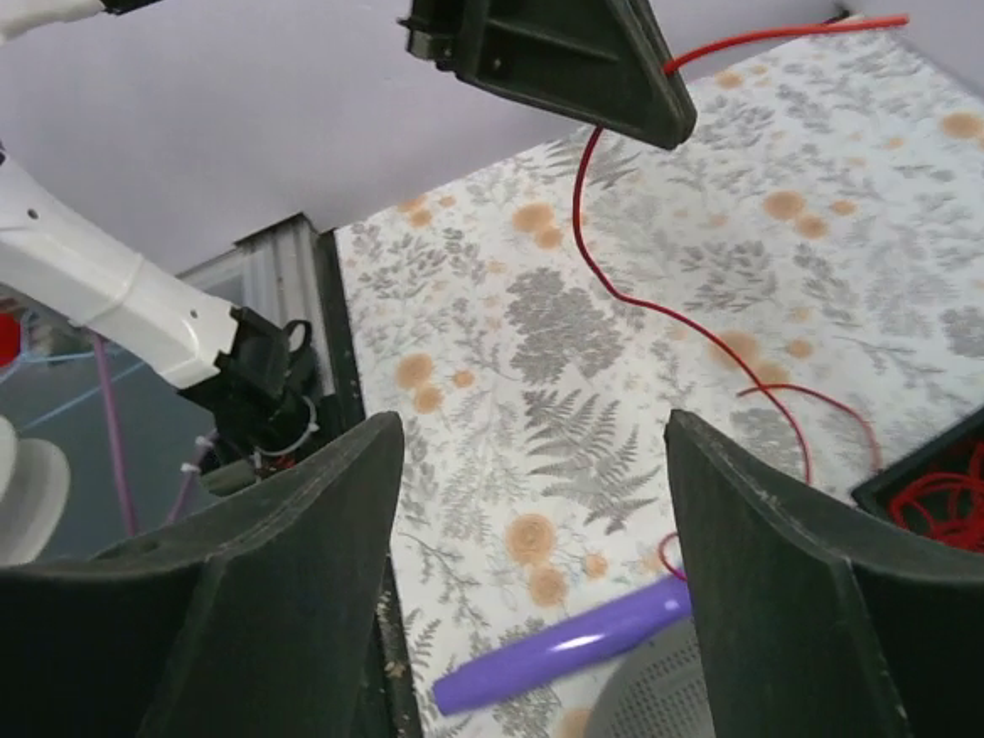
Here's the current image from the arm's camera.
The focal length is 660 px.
the dark grey plastic spool at pixel (x=652, y=696) left-right offset from the jaws - Right: 67 mm
the dark grey plastic spool at pixel (x=652, y=696) offset from the gripper tips along pointing direction - 7 mm
